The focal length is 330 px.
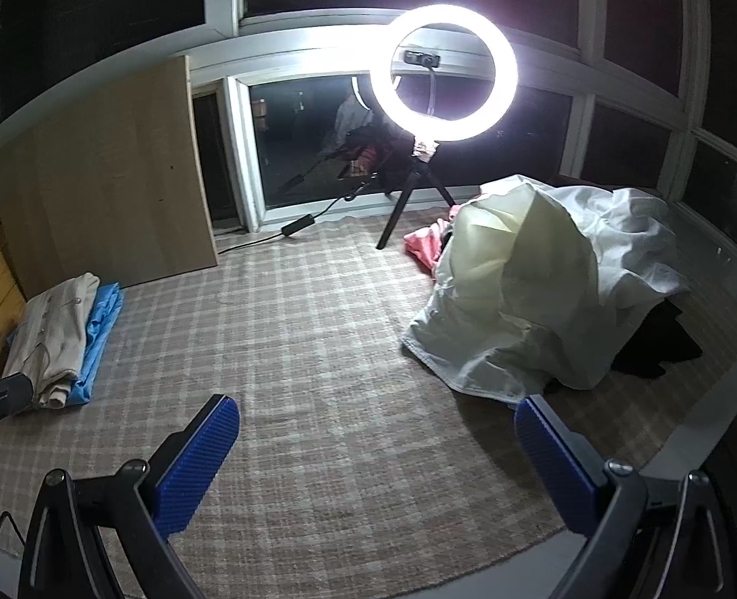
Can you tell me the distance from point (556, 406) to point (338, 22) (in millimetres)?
708

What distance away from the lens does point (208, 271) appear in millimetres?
568

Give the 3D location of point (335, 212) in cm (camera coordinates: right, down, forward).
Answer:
(-7.4, -19.4, 72.6)

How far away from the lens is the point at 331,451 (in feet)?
1.042

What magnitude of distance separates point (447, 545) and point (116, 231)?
67.5 cm

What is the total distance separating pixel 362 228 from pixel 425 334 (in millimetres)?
328

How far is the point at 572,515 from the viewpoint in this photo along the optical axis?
62 millimetres

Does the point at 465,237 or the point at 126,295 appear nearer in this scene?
the point at 465,237

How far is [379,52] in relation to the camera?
1.525 ft

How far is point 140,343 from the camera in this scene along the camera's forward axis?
431 mm

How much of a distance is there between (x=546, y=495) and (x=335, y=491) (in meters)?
0.216

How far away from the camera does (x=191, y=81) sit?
17.00 inches

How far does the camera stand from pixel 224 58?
0.429 m

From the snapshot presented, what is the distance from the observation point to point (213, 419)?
0.303 feet

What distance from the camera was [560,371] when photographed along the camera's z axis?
330mm

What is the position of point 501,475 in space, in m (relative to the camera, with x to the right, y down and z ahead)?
(0.136, 0.179, 0.287)

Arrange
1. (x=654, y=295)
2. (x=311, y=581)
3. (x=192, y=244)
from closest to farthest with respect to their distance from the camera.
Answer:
(x=311, y=581) < (x=654, y=295) < (x=192, y=244)

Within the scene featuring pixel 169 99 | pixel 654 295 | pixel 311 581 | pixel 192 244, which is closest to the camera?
pixel 311 581

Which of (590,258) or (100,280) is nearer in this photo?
(590,258)

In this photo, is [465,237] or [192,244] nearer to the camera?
[465,237]

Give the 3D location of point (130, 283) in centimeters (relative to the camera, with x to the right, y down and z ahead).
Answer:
(-46.6, -3.4, 53.2)

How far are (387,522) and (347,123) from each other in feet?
2.214

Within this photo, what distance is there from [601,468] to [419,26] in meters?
0.617
